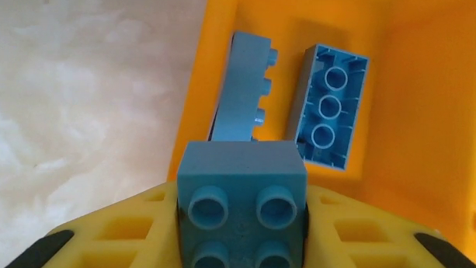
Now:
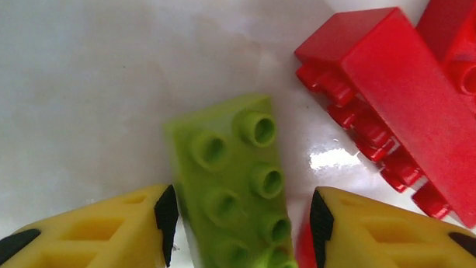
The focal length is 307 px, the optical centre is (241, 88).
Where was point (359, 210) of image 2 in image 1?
on the gripper
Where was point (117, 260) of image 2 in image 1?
on the gripper
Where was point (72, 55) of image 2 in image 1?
out of view
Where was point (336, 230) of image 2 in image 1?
on the gripper
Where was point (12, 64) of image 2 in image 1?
out of view
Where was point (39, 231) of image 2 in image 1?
on the gripper
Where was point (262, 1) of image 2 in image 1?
out of view
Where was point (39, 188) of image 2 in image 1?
out of view
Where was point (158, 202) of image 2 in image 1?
on the gripper
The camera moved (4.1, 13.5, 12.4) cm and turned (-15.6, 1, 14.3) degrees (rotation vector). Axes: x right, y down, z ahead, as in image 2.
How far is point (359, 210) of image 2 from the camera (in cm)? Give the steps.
In image 1: it moves with the camera, so can't triangulate
Estimated depth ~ 7.3 cm
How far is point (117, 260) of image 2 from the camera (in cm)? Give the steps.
In image 1: it moves with the camera, so can't triangulate
Estimated depth ~ 5.4 cm
